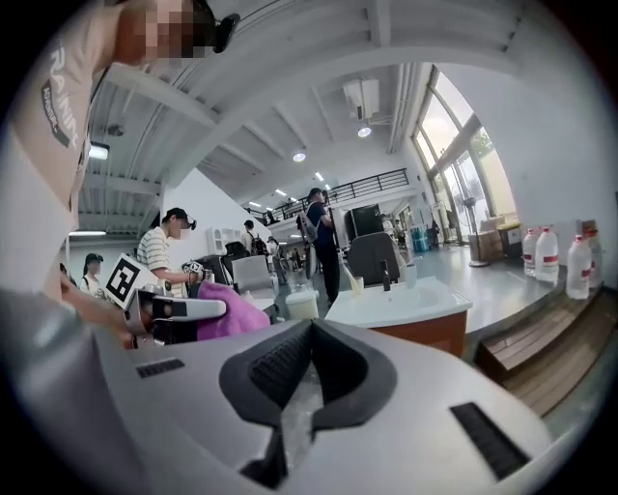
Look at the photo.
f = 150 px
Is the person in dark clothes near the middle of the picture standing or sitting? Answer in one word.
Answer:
Standing
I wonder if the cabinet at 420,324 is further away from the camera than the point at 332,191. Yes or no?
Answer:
no
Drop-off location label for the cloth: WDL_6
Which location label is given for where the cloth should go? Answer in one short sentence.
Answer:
The cloth should go to WDL_6.
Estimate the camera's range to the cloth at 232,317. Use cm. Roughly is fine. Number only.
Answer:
18
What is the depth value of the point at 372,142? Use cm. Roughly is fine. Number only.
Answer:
562
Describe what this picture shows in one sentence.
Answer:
A fisheye view from a gripper shows a large bright indoor space with several people, a white sink, a purple cloth, large plastic bottles and tall windows.
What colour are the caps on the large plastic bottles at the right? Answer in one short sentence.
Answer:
The bottle caps are red.
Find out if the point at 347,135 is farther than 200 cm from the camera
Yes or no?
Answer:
yes
